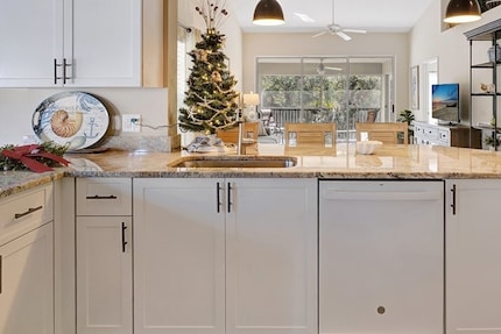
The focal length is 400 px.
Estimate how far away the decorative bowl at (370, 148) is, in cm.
261.7
